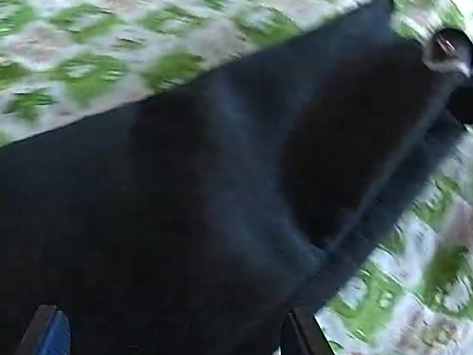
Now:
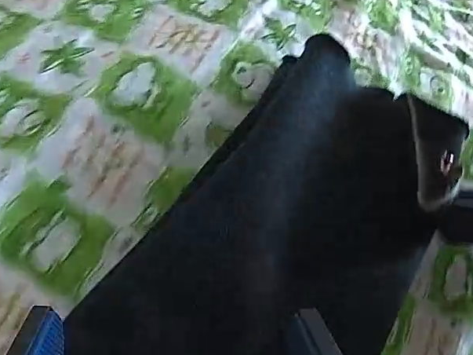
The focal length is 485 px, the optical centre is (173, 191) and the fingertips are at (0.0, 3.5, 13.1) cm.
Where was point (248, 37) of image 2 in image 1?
[342, 8]
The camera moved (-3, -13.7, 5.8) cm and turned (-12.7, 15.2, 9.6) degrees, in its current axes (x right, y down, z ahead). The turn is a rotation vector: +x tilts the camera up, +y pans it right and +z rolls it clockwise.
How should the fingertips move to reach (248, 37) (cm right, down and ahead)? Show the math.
Same point in image 1: (342, 8)
Lens distortion: too large to triangulate
Estimated depth ≈ 25.3 cm
Right of the camera ≈ 4.1 cm
Down from the camera ≈ -8.4 cm
From the fingertips = (right, down, depth) − fingertips = (4.1, -8.4, 25.3) − (0.0, 3.5, 13.1) = (4.1, -11.9, 12.2) cm
Between the fingers? no
